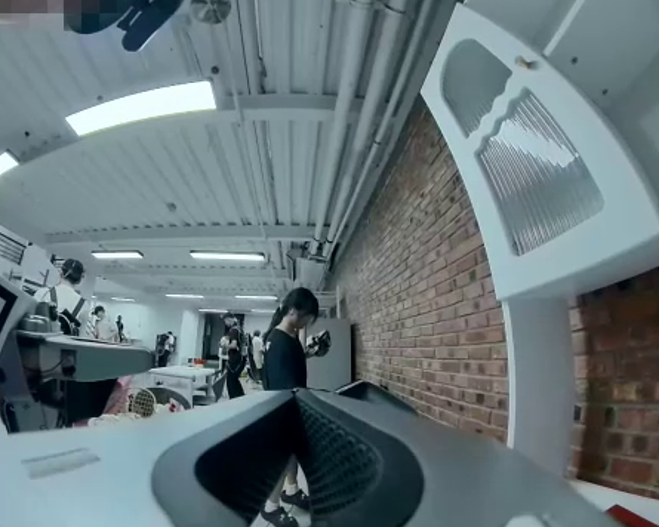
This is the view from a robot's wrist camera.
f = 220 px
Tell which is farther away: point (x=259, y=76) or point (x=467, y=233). point (x=259, y=76)
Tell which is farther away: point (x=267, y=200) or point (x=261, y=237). point (x=261, y=237)
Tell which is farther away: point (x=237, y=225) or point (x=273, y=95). point (x=237, y=225)
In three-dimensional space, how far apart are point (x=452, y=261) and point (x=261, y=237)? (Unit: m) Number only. 2.55
